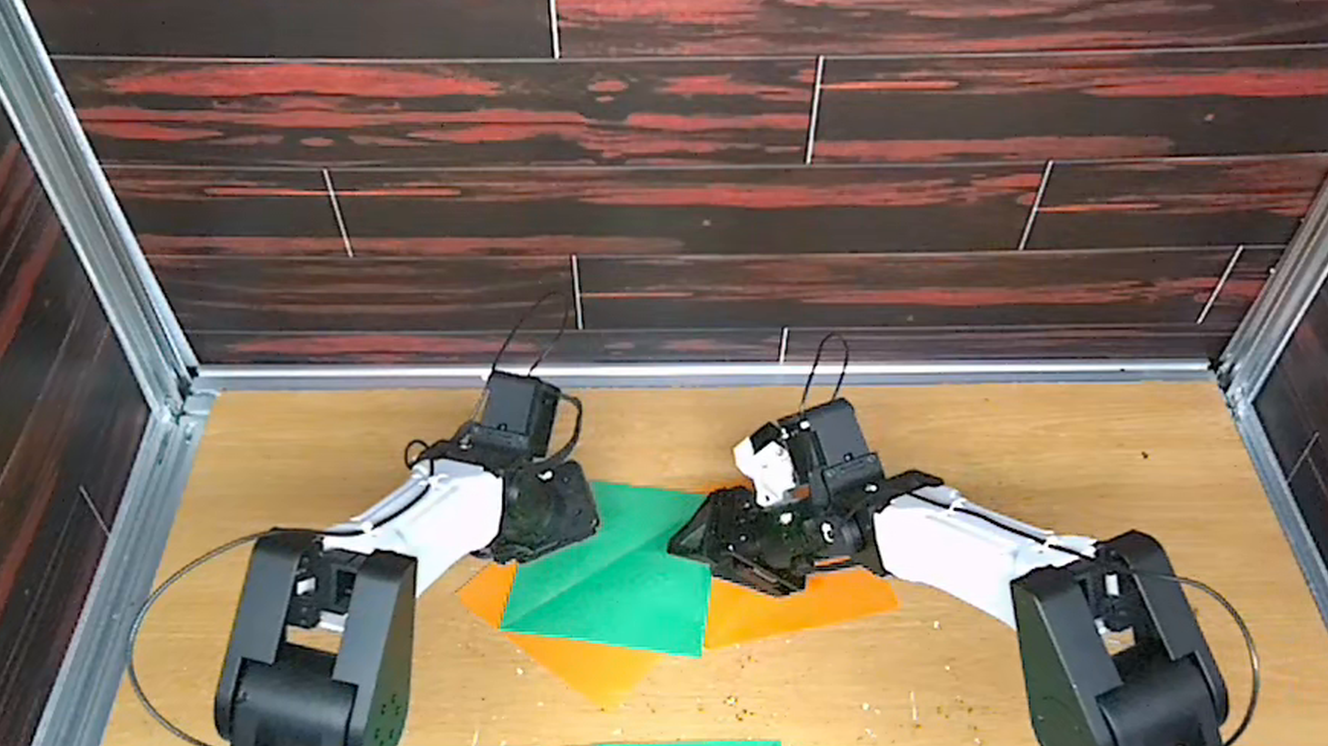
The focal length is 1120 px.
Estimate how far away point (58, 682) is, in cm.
104.9
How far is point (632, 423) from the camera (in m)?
1.191
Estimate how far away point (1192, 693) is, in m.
0.633
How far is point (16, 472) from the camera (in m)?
0.974
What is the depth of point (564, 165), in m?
1.045
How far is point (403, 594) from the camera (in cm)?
61.9
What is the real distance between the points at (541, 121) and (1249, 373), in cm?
82.2
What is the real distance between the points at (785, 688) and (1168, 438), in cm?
52.3
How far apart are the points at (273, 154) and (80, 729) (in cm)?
54.9
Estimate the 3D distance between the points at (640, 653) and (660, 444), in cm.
24.5
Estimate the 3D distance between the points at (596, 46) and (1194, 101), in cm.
53.1
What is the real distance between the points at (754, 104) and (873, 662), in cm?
50.9
